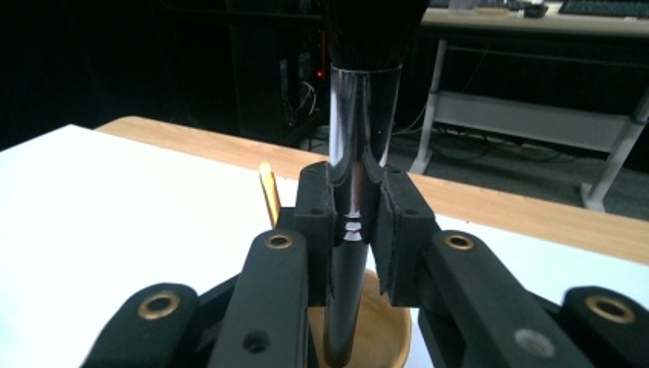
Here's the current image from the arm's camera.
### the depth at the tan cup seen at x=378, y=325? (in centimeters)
17.9 centimeters, roughly.

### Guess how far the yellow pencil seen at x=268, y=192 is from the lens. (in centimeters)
The yellow pencil seen at x=268, y=192 sits about 17.3 centimeters away.

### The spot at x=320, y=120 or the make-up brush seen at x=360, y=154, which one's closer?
I'd say the make-up brush seen at x=360, y=154.

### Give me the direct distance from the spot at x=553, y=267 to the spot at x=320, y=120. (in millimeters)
approx 1713 millimeters

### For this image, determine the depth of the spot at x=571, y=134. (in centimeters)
132.8 centimeters or so.

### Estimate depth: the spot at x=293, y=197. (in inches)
Approximately 14.2 inches.

